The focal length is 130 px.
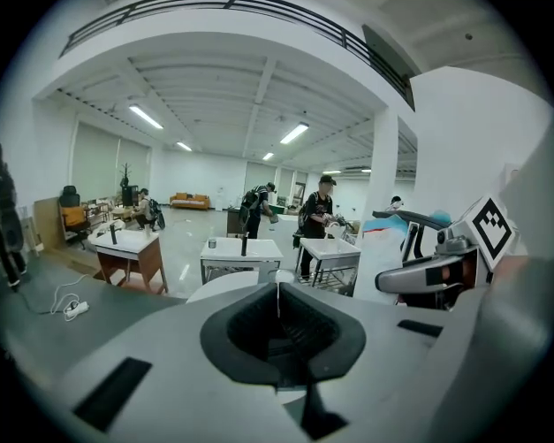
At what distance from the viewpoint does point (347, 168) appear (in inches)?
190.70

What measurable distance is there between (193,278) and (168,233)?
79.34 inches

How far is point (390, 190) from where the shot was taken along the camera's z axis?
1346 mm

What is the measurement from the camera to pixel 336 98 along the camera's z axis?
1579mm

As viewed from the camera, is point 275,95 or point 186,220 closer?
point 275,95

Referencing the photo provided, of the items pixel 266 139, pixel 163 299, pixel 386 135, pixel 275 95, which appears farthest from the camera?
pixel 266 139

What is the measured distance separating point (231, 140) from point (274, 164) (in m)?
2.016

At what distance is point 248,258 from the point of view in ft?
3.610

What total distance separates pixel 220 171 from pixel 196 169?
1.091 m

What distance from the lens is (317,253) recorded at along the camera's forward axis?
1.344 m

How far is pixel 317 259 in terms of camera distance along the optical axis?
4.461 feet

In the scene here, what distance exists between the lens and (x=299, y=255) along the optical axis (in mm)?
1770

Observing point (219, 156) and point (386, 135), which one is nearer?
point (386, 135)

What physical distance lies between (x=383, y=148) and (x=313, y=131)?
218.3cm

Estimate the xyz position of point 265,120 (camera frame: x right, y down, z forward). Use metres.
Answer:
(-0.279, -2.400, 2.717)

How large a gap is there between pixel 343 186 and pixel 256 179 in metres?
3.793

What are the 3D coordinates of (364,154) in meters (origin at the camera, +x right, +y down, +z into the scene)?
(2.843, -2.180, 3.596)

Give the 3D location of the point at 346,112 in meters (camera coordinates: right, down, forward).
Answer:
(1.284, -2.002, 1.870)

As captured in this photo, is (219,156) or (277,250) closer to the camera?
(277,250)

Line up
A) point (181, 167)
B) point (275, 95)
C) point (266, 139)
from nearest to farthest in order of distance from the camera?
point (275, 95) < point (266, 139) < point (181, 167)

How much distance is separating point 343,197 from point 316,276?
4.918 metres

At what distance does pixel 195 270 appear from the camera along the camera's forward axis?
1.960 meters

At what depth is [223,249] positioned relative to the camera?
111.6cm
